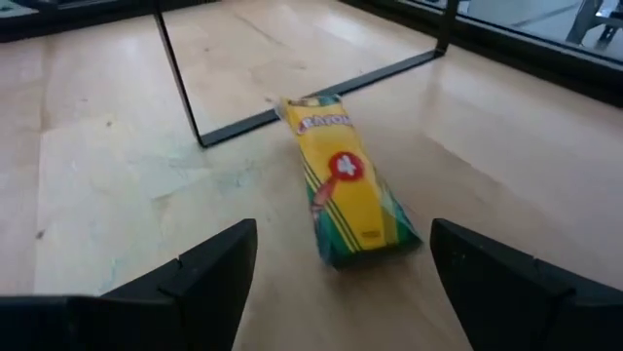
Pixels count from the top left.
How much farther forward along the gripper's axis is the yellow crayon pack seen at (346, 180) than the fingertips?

1.5 cm

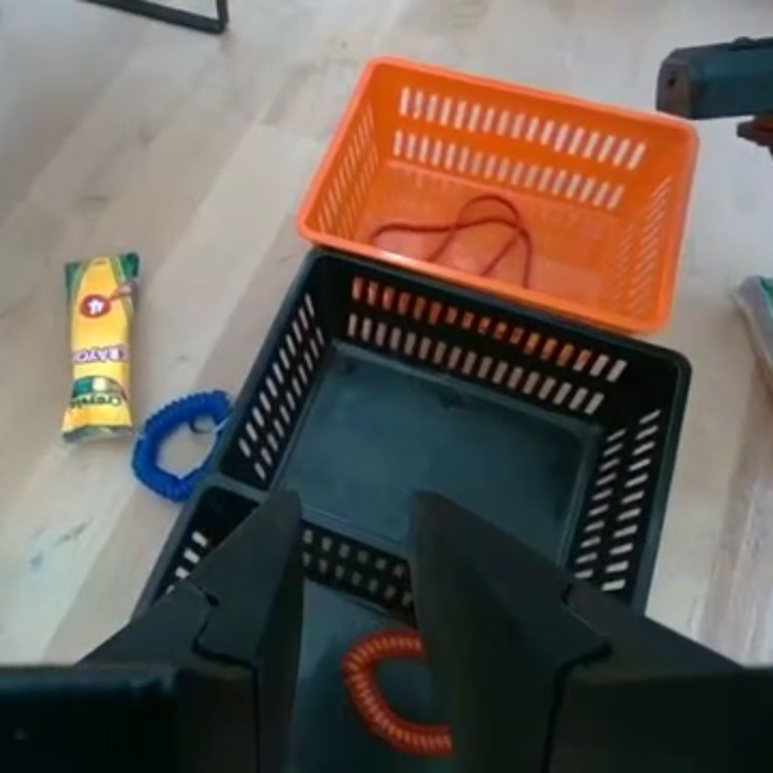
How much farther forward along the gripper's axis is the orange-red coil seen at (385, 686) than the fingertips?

11.6 cm

